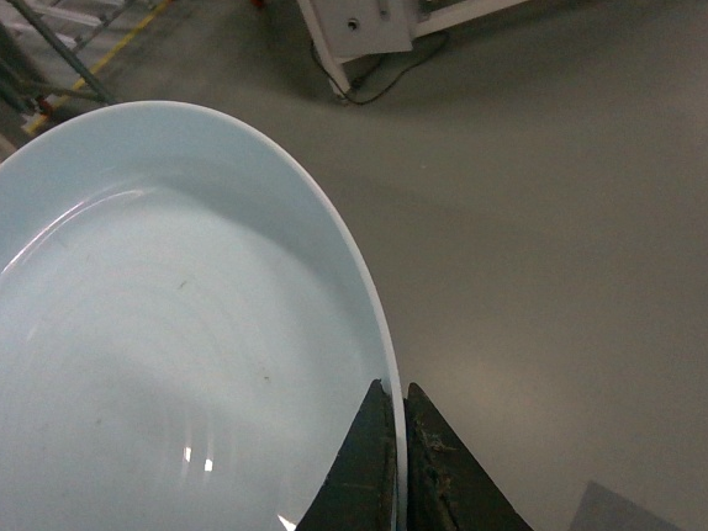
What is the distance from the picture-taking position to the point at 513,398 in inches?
39.21

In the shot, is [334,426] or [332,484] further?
[334,426]

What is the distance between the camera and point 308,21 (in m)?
1.445

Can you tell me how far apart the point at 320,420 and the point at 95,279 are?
87 millimetres

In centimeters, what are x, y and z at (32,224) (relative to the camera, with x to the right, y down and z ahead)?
(-10.3, -1.3, 15.7)

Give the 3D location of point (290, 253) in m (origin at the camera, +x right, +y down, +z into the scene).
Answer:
(-0.016, -0.003, 0.125)

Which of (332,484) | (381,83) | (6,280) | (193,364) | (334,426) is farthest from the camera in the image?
(381,83)

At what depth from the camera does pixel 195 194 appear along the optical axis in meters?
0.143

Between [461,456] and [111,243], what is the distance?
12.4 cm

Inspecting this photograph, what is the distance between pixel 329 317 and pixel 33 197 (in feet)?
0.347

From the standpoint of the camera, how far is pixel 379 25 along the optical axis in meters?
1.398

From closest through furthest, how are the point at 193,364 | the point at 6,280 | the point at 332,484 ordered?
the point at 332,484, the point at 193,364, the point at 6,280

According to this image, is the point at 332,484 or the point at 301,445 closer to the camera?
the point at 332,484

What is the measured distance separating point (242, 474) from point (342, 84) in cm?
162.4

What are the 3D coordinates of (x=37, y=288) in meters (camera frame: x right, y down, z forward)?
(-0.102, 0.008, 0.156)

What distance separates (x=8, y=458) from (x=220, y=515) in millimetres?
76

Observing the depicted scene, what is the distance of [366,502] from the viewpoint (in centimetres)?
6.6

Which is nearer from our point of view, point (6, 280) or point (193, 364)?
point (193, 364)

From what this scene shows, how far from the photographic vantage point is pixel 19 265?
15.9cm

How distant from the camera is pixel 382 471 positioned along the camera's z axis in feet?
0.237

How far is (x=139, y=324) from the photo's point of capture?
0.139 metres

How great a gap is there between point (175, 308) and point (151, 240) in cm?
2.4

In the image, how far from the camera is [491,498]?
2.68 inches
